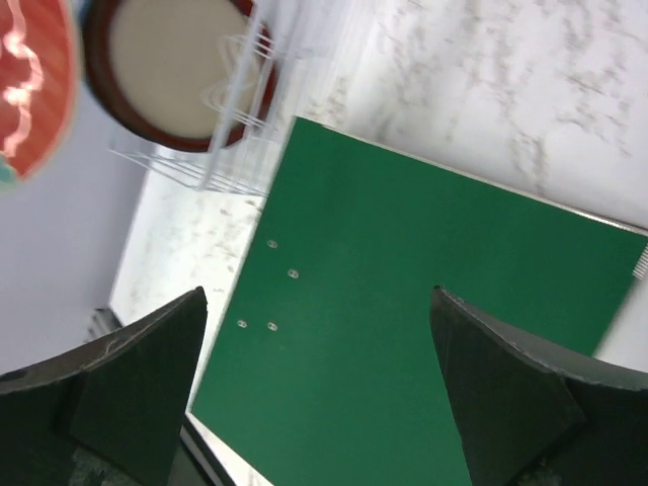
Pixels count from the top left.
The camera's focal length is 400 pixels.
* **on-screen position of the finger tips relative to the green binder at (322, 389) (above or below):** above
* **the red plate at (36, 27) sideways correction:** 16 centimetres left
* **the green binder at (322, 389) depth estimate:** 33 centimetres
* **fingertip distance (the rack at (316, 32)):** 43 centimetres
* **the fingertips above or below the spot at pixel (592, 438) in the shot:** above
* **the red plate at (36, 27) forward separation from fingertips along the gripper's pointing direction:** 17 centimetres
